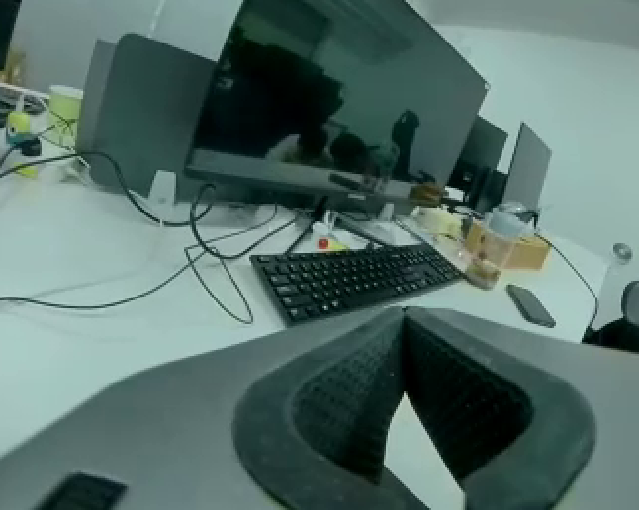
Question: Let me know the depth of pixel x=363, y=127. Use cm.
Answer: 46.6

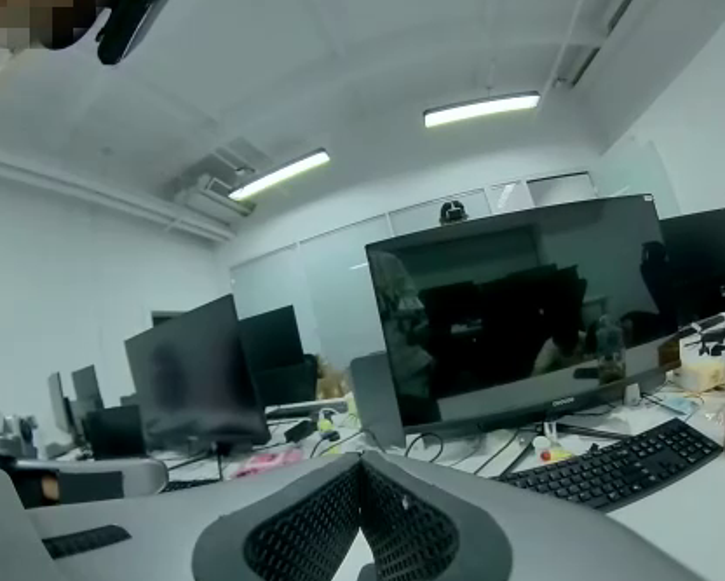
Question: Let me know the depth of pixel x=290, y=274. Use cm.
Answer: 334.3

